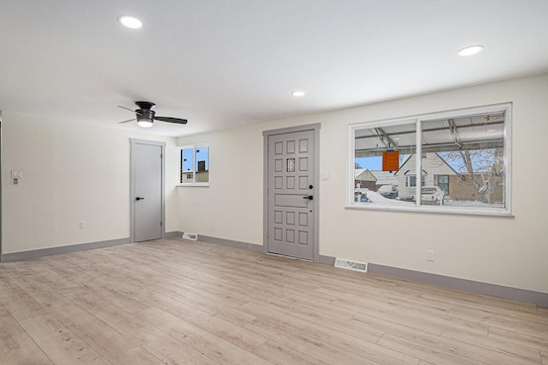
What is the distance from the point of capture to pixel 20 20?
83.2 inches

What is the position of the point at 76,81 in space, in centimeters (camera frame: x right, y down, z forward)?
(-237, -121, 339)

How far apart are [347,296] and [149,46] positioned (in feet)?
10.9

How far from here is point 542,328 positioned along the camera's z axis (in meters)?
2.72

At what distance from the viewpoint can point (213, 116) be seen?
5.14m

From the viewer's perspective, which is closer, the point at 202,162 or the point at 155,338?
the point at 155,338

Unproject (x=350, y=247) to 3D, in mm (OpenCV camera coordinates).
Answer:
(1199, 1032, 4602)

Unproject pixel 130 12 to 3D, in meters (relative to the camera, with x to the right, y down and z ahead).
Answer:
(-1.03, -1.22, 2.05)

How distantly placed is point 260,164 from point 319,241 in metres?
1.89

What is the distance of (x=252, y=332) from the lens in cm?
249

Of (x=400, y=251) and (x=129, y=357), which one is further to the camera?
(x=400, y=251)

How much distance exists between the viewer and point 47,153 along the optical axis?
5115mm

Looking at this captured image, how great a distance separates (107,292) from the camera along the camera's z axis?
3.36 metres

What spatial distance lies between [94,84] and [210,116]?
196 cm

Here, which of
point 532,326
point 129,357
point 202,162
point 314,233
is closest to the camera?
point 129,357

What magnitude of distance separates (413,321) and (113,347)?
2668 mm

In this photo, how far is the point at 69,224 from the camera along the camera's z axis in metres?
5.36

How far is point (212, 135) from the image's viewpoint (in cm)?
658

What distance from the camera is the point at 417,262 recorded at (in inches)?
158

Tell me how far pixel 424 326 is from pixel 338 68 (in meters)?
2.66

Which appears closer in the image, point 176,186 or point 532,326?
point 532,326

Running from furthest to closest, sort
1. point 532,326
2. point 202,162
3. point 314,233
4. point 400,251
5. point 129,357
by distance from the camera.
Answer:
point 202,162, point 314,233, point 400,251, point 532,326, point 129,357

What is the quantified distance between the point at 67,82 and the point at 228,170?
335 cm
